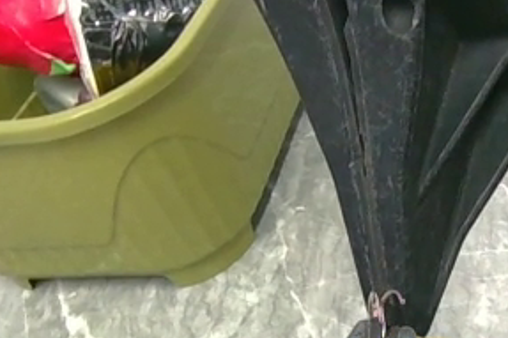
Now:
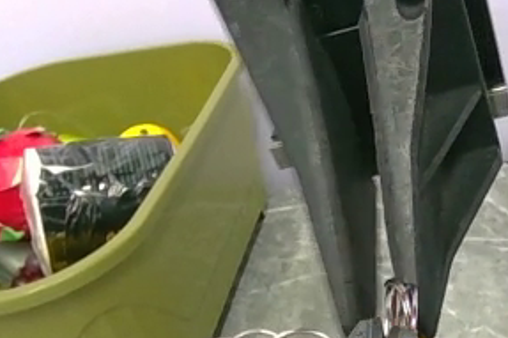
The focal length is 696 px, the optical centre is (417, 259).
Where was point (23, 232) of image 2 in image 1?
[74, 65]
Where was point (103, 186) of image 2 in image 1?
[148, 11]
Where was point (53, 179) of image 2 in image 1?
[96, 2]
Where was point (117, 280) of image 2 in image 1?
[163, 108]
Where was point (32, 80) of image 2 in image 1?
out of view
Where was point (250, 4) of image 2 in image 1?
moved
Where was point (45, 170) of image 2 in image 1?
out of view
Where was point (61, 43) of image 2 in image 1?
out of view
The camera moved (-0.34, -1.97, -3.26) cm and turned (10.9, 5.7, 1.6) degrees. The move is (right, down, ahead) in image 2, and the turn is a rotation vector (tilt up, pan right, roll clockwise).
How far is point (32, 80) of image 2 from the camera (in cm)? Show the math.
Match in image 1: out of view, so can't triangulate
Depth ≈ 69.3 cm
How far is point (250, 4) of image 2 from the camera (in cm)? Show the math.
Match in image 1: it moved, so can't triangulate
Depth ≈ 16.7 cm
